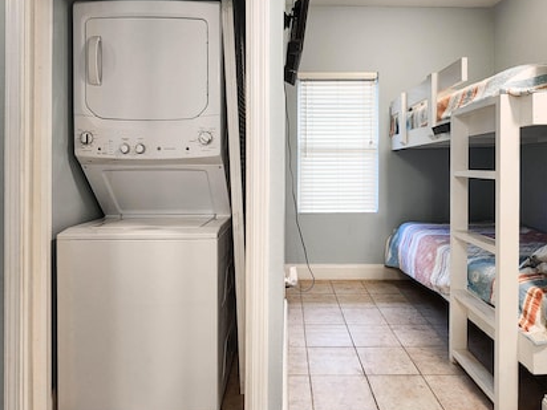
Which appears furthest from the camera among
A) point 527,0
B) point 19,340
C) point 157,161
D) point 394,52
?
point 394,52

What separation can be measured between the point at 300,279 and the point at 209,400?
2203 millimetres

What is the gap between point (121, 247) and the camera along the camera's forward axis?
1709 millimetres

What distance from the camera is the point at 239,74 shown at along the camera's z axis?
2051mm

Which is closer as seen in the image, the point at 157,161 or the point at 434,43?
the point at 157,161

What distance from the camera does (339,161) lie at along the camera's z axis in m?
3.88

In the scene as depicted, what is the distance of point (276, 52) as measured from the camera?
148 centimetres

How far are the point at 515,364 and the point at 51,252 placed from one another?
1.89 m

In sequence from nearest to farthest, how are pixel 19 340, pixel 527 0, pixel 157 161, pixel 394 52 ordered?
pixel 19 340 → pixel 157 161 → pixel 527 0 → pixel 394 52

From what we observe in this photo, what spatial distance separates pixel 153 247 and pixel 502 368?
147cm

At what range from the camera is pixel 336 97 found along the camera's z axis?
3.83 m

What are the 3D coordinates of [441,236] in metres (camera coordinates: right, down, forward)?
(1.18, 0.22, 2.98)

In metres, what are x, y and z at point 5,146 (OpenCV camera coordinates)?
(-0.92, -0.21, 1.52)

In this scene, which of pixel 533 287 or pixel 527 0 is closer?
pixel 533 287

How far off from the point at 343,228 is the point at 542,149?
1.71 m

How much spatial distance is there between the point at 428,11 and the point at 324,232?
2226mm

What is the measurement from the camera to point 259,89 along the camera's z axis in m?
1.47

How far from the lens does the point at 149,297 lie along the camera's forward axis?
1723mm

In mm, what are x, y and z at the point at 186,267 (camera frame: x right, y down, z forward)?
(-335, 238, 1715)

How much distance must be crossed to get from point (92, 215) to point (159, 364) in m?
0.80

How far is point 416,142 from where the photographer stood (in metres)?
3.02

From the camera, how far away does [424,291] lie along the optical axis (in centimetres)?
359
